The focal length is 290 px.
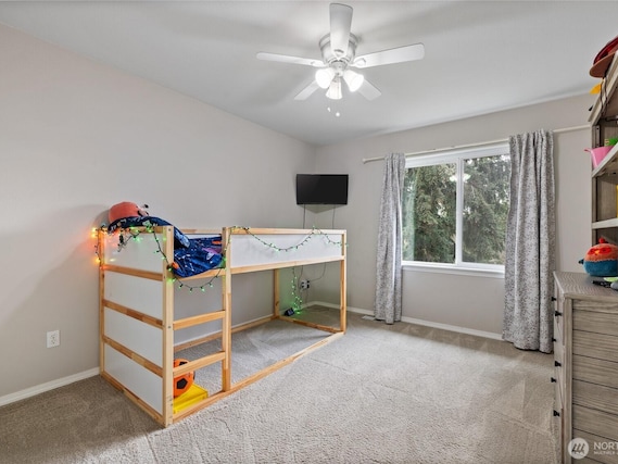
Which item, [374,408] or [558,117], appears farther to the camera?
[558,117]

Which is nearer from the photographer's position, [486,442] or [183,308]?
[486,442]

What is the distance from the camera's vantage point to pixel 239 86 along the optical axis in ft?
8.59

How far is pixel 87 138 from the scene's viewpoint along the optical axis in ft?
7.45

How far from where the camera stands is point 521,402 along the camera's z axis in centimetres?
187

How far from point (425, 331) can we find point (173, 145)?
10.6 feet

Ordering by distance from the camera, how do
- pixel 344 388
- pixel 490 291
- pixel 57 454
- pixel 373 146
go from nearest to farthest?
1. pixel 57 454
2. pixel 344 388
3. pixel 490 291
4. pixel 373 146

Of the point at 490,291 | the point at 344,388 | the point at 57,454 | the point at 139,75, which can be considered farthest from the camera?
the point at 490,291

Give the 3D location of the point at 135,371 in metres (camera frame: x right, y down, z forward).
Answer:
(-1.12, 0.90, 1.96)

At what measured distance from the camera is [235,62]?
2.24m

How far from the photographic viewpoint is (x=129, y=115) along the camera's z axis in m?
2.49

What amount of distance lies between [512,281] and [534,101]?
176cm

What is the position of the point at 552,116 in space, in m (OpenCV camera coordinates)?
(2.32, -1.09, 2.69)

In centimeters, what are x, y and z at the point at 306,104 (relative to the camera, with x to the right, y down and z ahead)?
(-1, -129, 298)

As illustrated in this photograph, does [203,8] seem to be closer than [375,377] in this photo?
Yes

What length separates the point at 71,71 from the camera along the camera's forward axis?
86.3 inches

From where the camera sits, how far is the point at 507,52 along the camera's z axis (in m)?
1.99

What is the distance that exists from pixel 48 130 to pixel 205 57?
3.94ft

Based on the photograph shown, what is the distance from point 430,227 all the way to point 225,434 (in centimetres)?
296

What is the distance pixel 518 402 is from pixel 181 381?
7.17 feet

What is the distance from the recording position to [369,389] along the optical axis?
2069 millimetres

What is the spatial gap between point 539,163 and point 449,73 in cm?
130

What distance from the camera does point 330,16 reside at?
1.51m
